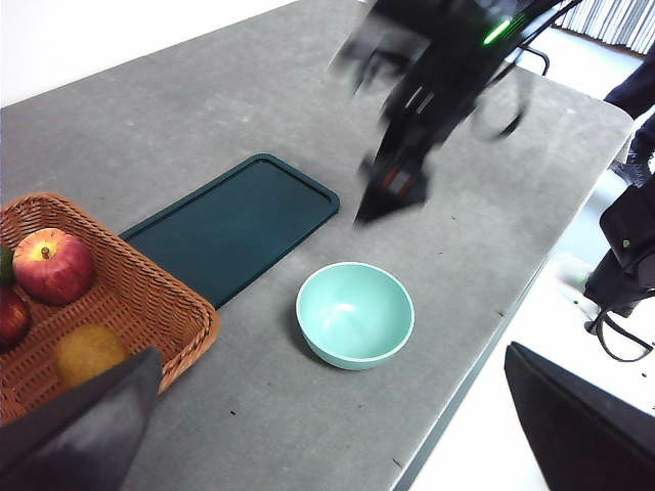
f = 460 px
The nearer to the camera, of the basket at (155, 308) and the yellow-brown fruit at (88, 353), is the yellow-brown fruit.
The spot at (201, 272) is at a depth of 548 mm.
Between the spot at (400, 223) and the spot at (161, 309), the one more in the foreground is the spot at (161, 309).
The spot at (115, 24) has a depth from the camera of 822 mm.
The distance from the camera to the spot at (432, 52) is 359 mm.
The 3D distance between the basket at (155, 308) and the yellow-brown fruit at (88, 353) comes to 81 mm.
